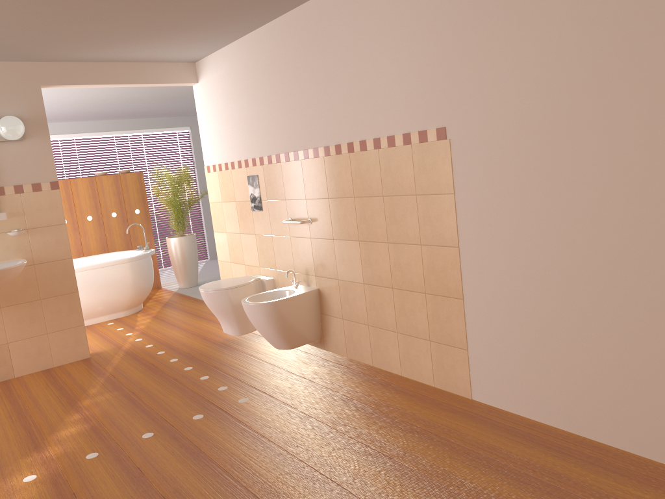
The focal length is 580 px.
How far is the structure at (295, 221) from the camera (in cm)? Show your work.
Endpoints: (282, 221), (311, 221)
True span ≈ 20.5 cm
Span in pixels = 311 - 282 = 29 px
Distance from the camera = focal length · true span / span in pixels = 580 · 20.5 / 29 = 410.0 cm
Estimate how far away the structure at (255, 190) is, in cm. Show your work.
Endpoints: (252, 175), (257, 211)
True span ≈ 28.2 cm
Span in pixels = √((257 - 252)² + (211 - 175)²) = 36 px
Distance from the camera = focal length · true span / span in pixels = 580 · 28.2 / 36 = 454.3 cm
